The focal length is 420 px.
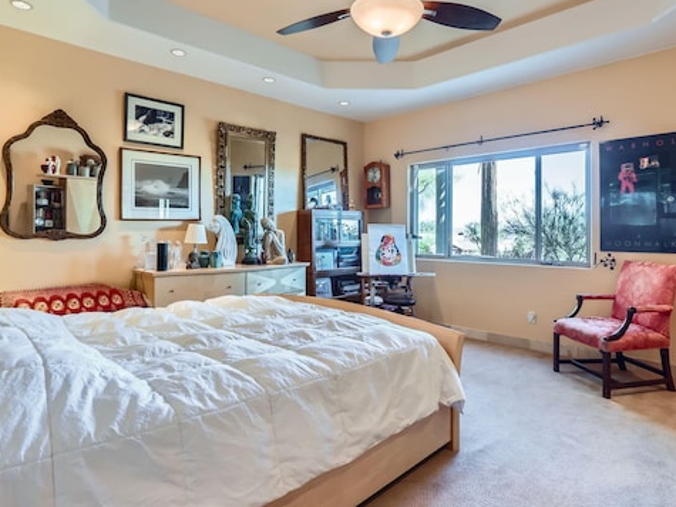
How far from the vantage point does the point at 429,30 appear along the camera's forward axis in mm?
3726

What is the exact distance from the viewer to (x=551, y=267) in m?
4.21

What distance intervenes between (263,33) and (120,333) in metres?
3.08

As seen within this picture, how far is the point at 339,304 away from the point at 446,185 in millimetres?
2933

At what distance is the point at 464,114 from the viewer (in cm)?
483

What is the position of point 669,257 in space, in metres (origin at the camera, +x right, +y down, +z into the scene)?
(2.88, 0.03, 3.50)

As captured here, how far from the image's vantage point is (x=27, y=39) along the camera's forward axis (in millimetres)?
3275

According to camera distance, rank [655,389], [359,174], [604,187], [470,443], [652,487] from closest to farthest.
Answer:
[652,487] < [470,443] < [655,389] < [604,187] < [359,174]

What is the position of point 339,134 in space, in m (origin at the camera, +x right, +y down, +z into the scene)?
(0.03, -1.62, 5.62)

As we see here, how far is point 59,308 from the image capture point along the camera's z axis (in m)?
3.21

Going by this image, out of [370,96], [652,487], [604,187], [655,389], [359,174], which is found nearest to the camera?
[652,487]

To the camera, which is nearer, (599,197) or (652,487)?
(652,487)

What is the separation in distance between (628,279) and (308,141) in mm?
3730

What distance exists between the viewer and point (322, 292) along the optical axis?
5.01 m

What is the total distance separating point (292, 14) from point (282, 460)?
346 centimetres

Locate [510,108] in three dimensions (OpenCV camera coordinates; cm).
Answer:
(189, -159, 444)

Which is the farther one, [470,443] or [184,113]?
[184,113]

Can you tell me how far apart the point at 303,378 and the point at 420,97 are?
404 centimetres

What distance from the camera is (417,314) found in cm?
551

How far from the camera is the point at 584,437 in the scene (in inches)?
97.9

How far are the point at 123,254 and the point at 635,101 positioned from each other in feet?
15.8

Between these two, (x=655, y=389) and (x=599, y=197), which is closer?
(x=655, y=389)

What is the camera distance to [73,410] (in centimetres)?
116
